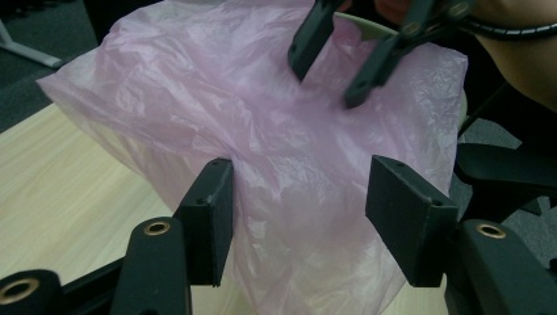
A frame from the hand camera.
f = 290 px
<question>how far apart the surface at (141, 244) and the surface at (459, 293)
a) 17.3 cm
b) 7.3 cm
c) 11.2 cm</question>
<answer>b) 7.3 cm</answer>
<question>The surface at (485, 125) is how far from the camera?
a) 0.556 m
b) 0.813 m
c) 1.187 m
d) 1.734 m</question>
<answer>d) 1.734 m</answer>
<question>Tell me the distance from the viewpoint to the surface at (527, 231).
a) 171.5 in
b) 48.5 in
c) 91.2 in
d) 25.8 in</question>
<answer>b) 48.5 in</answer>
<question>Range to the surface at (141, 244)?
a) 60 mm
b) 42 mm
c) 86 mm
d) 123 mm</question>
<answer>a) 60 mm</answer>
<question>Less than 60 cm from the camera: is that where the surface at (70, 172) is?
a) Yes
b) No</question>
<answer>a) Yes</answer>
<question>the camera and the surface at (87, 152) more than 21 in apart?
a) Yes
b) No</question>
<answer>b) No</answer>
